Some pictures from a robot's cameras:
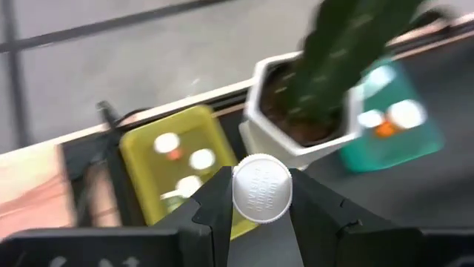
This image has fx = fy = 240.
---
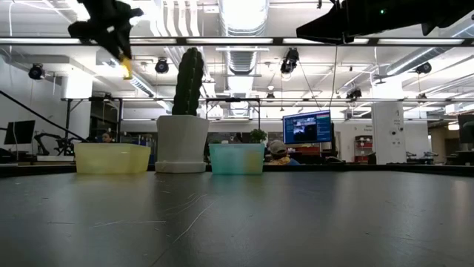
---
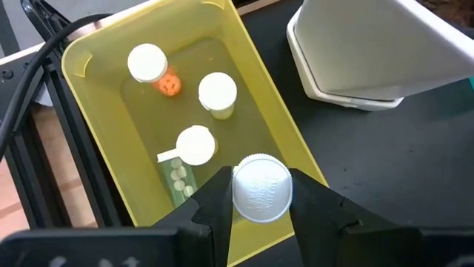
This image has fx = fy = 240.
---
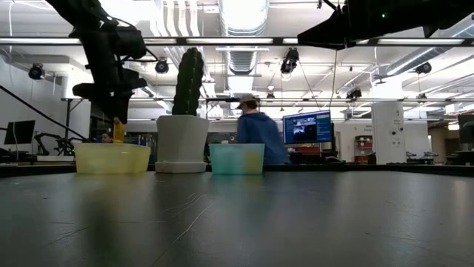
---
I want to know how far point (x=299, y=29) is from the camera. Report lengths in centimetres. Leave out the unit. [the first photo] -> 165.3
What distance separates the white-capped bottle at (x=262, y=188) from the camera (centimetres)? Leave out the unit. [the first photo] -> 9.1
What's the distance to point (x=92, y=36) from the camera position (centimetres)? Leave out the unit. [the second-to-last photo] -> 17.7
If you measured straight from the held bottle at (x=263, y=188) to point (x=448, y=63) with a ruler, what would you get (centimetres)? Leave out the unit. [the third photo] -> 10.2
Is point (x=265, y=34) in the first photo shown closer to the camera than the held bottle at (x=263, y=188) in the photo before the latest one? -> no
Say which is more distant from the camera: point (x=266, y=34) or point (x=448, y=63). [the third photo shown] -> point (x=266, y=34)
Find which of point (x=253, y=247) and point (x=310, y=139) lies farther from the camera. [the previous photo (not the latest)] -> point (x=310, y=139)
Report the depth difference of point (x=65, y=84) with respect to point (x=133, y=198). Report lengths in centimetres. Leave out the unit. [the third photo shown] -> 4.7
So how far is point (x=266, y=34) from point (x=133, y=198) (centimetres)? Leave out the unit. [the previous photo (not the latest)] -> 20.4
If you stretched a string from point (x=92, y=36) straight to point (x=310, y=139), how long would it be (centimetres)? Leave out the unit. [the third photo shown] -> 21.1
